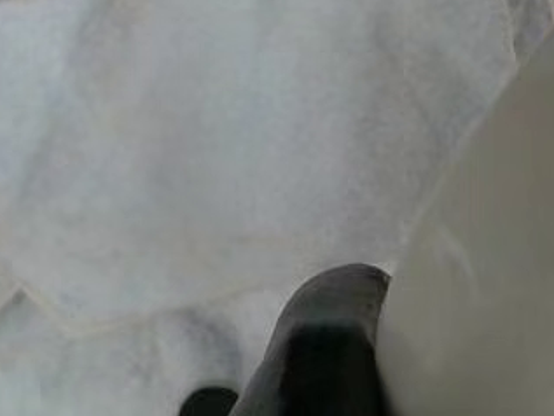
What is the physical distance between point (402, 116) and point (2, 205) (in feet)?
1.248

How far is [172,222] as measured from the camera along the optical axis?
26.19 inches

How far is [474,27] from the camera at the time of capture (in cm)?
67.3

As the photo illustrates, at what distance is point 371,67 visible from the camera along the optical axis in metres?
0.672

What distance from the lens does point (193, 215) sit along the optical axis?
665mm

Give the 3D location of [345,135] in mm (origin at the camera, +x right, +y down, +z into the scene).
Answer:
(66, -69, 667)

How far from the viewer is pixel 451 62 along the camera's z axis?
26.39 inches

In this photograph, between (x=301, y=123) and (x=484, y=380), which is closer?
(x=484, y=380)

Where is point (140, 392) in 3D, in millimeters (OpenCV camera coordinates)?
(-124, 169, 653)

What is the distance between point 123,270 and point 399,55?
0.329 meters

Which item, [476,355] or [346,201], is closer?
[476,355]

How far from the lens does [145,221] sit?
0.666m

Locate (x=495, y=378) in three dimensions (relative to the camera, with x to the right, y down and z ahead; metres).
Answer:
(0.019, 0.015, 0.058)

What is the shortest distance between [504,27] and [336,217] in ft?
0.814

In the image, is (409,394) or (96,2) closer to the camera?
(409,394)

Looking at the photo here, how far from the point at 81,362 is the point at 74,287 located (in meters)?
0.069

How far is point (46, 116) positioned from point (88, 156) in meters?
0.054

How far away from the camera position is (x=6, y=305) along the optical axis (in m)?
0.665

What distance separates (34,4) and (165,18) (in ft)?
0.398

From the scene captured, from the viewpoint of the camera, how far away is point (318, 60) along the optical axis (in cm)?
67.3

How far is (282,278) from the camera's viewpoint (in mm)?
658
